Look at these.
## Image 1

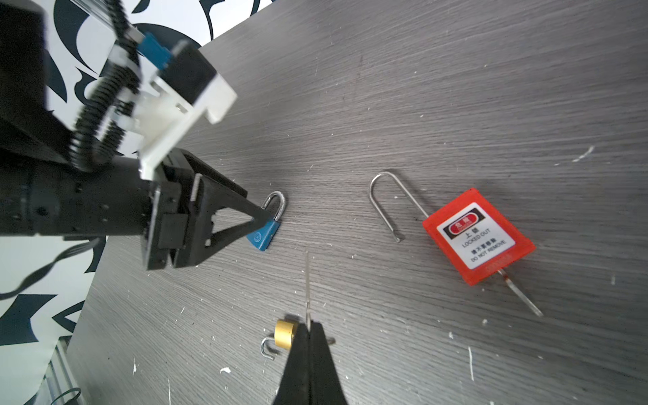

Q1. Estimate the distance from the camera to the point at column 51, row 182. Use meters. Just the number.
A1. 0.136

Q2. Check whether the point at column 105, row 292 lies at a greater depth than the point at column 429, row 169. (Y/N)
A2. Y

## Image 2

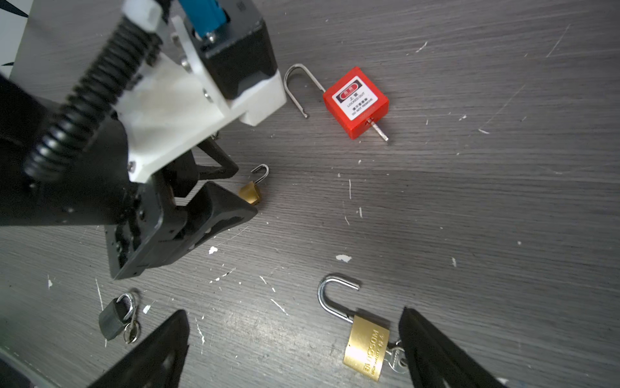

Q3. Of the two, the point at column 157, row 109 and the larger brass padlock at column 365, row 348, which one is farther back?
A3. larger brass padlock at column 365, row 348

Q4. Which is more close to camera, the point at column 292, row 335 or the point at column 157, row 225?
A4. point at column 157, row 225

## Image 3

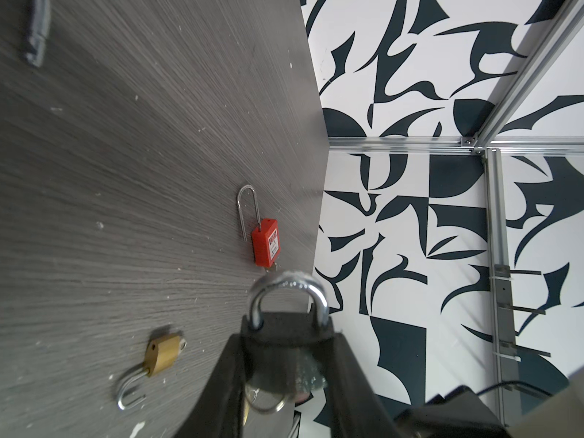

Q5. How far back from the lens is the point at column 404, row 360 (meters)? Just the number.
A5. 0.624

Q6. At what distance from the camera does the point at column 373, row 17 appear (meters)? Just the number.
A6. 0.445

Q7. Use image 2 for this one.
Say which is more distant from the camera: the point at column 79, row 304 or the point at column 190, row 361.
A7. point at column 79, row 304

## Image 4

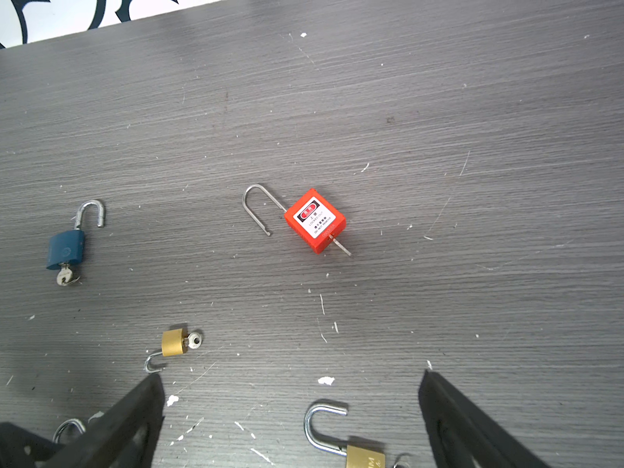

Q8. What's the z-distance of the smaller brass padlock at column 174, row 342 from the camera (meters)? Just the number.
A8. 0.228

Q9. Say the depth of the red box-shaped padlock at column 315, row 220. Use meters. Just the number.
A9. 0.239

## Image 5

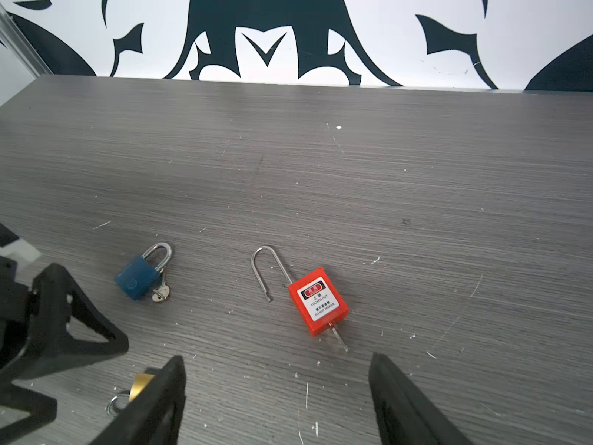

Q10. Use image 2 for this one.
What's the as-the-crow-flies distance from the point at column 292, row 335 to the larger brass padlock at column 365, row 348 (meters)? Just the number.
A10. 0.063

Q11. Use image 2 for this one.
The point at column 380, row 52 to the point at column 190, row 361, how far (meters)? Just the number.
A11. 0.341

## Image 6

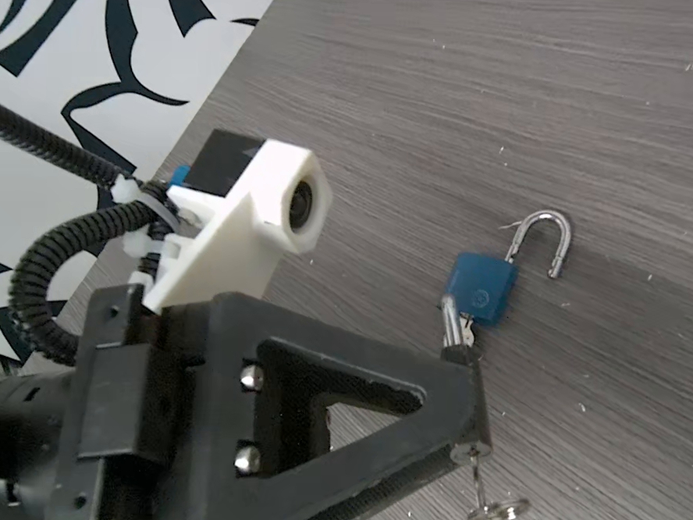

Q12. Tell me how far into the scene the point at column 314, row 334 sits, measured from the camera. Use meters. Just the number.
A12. 0.151

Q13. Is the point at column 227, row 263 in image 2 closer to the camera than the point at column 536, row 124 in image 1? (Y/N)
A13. N

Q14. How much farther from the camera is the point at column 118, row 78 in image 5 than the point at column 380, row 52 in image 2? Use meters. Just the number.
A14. 0.319

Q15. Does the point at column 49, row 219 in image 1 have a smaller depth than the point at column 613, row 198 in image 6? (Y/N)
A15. Y

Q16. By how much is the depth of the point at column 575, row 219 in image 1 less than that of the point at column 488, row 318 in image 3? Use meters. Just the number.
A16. 0.471

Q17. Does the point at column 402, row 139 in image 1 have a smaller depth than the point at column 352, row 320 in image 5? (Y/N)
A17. Y

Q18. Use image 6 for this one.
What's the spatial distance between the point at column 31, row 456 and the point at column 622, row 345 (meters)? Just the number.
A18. 0.241

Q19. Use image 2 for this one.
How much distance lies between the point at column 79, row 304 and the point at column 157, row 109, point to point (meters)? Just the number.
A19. 0.328

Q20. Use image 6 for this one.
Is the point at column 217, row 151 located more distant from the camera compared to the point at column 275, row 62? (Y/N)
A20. N

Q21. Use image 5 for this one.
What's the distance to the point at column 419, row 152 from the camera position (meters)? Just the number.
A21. 0.356

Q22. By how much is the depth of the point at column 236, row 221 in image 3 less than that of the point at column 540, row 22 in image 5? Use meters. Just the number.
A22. 0.120

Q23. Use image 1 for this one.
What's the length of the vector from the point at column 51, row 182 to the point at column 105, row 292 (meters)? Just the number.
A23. 0.471

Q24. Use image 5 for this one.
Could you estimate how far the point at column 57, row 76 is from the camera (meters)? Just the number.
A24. 0.554

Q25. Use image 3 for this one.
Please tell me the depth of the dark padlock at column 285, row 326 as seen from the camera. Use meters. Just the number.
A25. 0.087

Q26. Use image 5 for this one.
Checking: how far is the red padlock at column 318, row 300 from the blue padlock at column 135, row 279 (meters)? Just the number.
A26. 0.194

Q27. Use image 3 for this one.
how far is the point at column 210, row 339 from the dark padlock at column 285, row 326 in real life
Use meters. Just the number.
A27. 0.183

